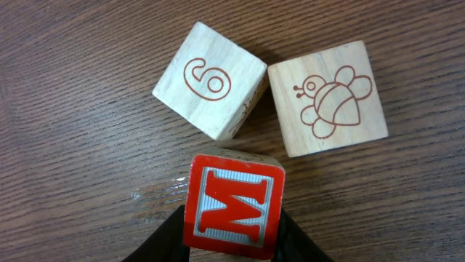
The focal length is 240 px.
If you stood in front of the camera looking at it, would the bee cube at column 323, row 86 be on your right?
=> no
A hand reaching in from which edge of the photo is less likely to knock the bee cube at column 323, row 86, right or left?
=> left
